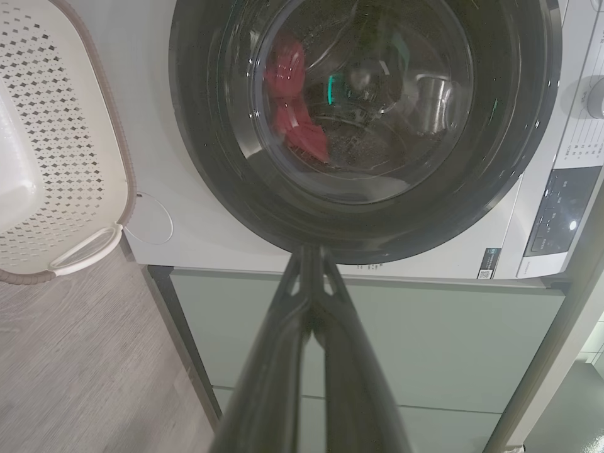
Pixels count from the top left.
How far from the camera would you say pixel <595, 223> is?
Approximately 50.3 cm.
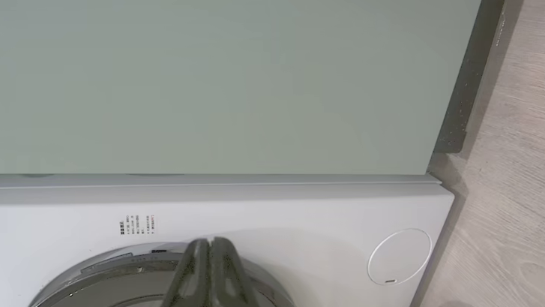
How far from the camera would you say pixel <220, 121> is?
Approximately 50.3 cm.
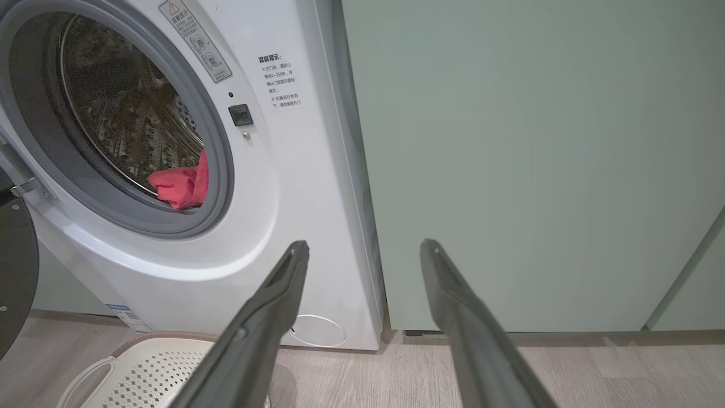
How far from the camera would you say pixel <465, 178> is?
Approximately 33.1 cm.
